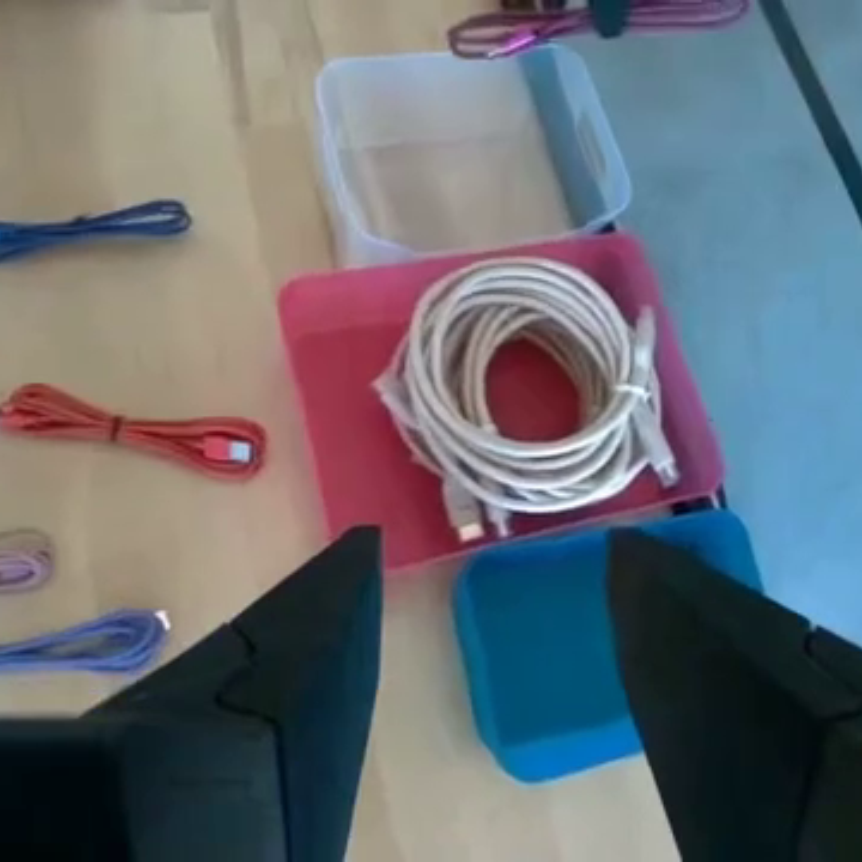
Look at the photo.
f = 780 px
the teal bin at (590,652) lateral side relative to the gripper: Right
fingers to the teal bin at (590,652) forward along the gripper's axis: 0.323 m
